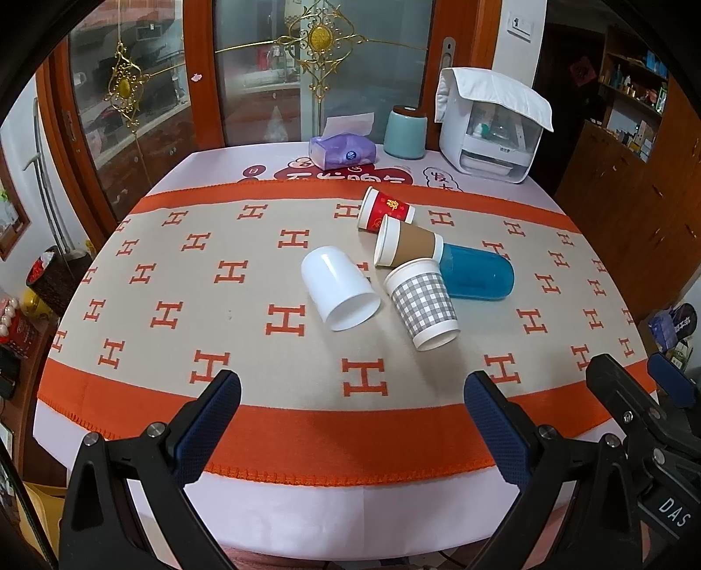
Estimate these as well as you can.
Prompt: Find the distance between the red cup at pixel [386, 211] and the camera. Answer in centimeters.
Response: Close to 37.4 centimeters.

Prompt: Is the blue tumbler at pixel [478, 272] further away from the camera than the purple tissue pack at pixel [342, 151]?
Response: No.

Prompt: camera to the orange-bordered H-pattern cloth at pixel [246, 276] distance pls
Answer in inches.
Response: It's about 13.8 inches away.

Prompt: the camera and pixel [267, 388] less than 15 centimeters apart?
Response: No.

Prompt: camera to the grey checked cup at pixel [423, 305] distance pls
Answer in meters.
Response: Somewhere near 0.268 meters.

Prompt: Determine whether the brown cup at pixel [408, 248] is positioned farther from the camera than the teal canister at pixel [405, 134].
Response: No.

